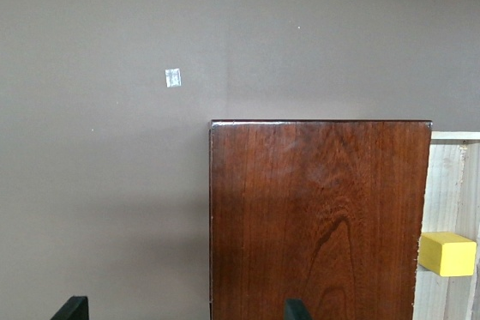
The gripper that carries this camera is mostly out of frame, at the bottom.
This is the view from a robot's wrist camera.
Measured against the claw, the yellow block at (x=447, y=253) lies right.
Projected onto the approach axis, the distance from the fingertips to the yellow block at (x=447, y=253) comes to 283 mm.
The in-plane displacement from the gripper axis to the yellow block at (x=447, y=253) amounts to 337 mm to the right and 63 mm down.
